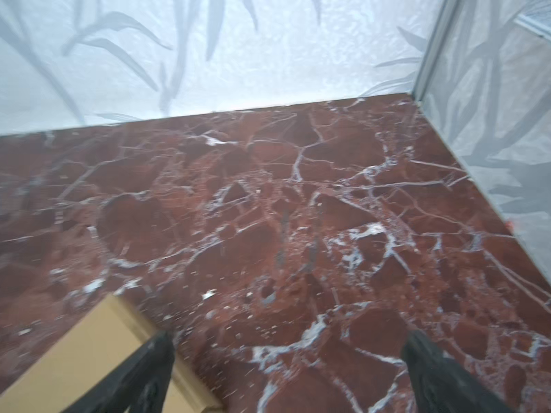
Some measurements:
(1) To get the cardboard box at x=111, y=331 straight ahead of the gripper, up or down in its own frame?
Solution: You'd move down.
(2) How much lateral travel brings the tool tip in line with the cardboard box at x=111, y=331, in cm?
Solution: It's 17.0 cm left.
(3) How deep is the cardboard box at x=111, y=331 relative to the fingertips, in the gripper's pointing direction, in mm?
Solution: 87 mm forward.
